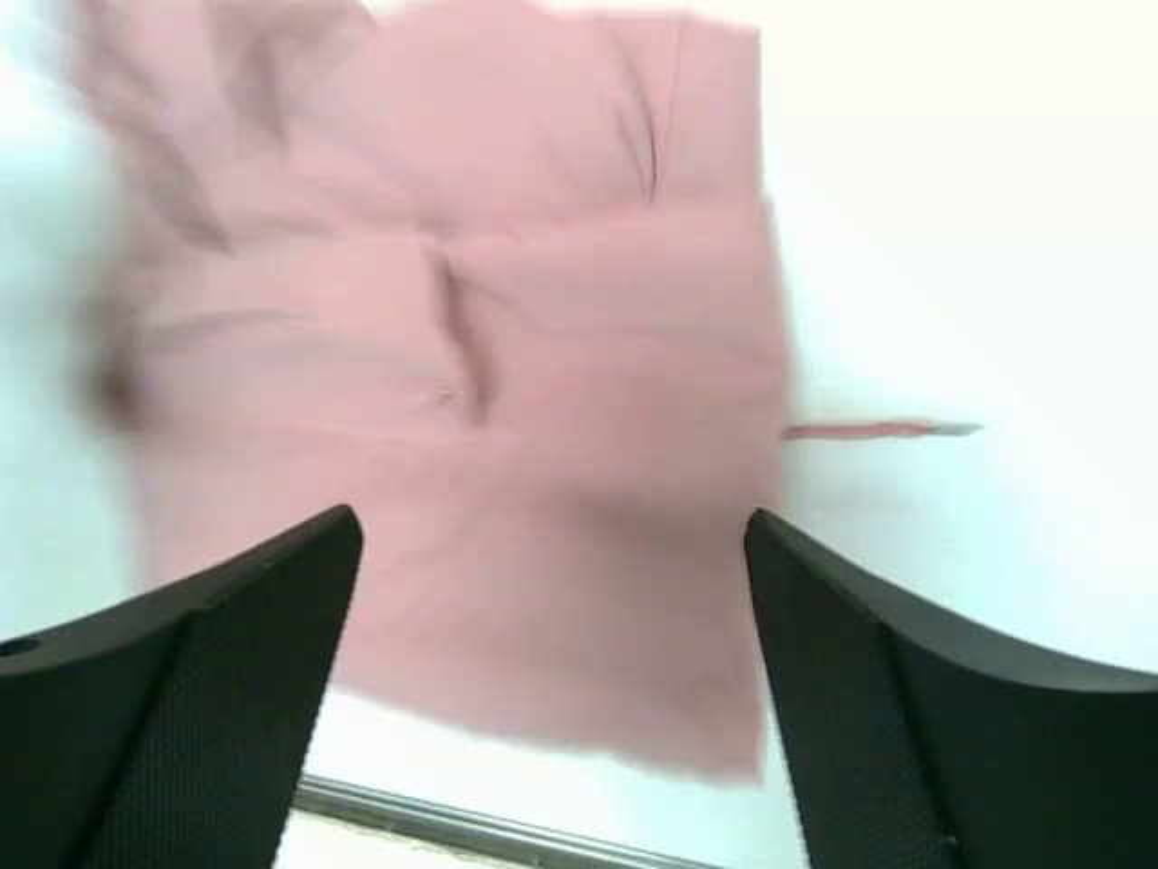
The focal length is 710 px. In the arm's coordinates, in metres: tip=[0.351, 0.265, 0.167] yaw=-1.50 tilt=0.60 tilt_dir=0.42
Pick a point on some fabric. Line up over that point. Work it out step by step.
Fabric: pixel (453, 276)
Going straight down, the gripper lands at: (646, 373)
Error right in the image ≈ -0.084 m
Error up in the image ≈ 0.034 m
Image right, in the arm's axes = (cos(yaw), sin(yaw)) = (cos(-1.50), sin(-1.50)) = (0.071, -0.997)
Image up, in the arm's axes = (-sin(yaw), cos(yaw)) = (0.997, 0.071)
Move = error right * image right + error up * image up = -0.084 * (0.071, -0.997) + 0.034 * (0.997, 0.071) = (0.028, 0.086) m
Goal = tip + move = (0.351, 0.265) + (0.028, 0.086) = (0.379, 0.351) m
Distance to move = sqrt(0.028^2 + 0.086^2) = 0.090 m
Lined up before the move (within 0.02 m)? 0.090 >= 0.02, so no
